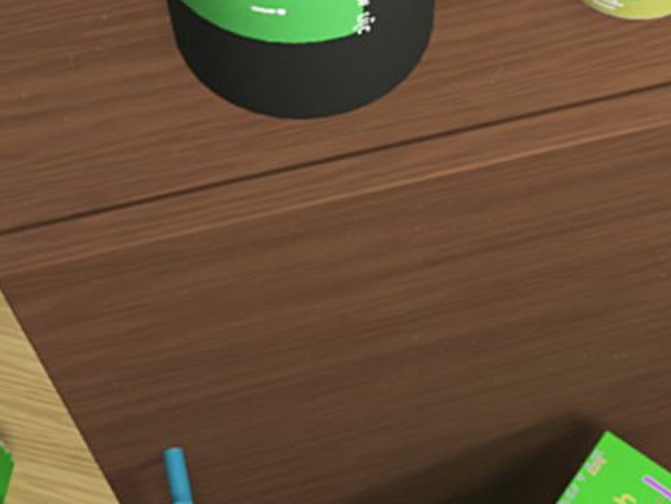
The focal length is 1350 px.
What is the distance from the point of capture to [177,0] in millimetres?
409

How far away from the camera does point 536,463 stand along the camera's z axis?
2.369ft

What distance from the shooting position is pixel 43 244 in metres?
0.415

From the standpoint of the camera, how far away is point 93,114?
437 mm

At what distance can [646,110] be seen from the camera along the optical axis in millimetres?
431

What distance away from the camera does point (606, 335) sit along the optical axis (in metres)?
0.583

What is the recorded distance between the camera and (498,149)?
1.399 feet
